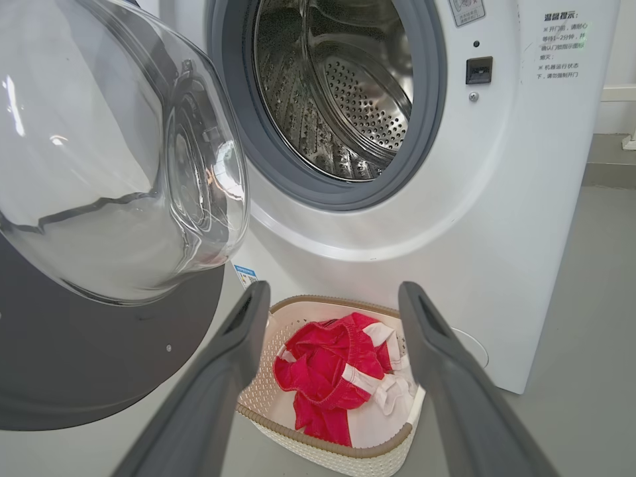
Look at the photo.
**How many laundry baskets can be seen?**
There is one laundry basket.

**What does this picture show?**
A gripper is held in front of an open white front-loading washing machine, with a basket of red and white laundry on the floor below it.

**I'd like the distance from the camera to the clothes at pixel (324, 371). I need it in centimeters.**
48.2 cm

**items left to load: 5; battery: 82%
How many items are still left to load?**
5 items

